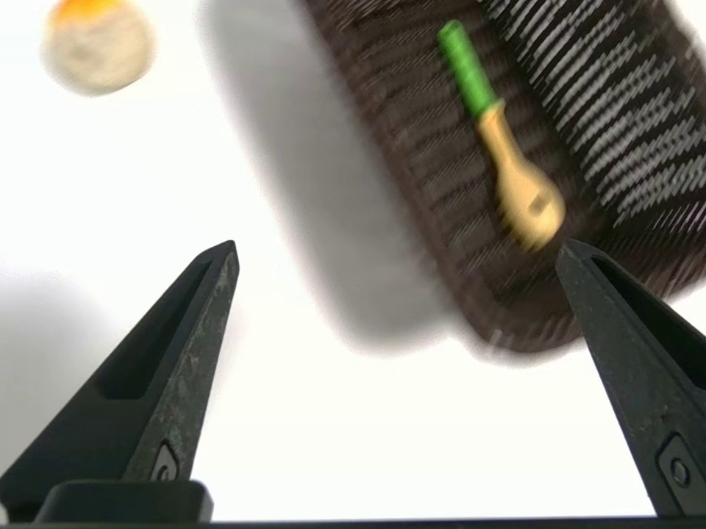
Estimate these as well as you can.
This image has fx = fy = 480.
depth of point [676, 389]: 3.0 in.
sensor-to-point [311, 295] distance: 13.0 in.
measured distance point [627, 492] to point [676, 389]: 12.5 in.
point [60, 246] to point [13, 154] straight line: 3.1 in.
front-most of point [145, 374], point [60, 246]: Point [145, 374].
lens-to-point [243, 163] distance: 13.7 in.
lens-to-point [627, 492] distance: 12.9 in.
point [311, 295] distance from point [243, 163]: 4.3 in.
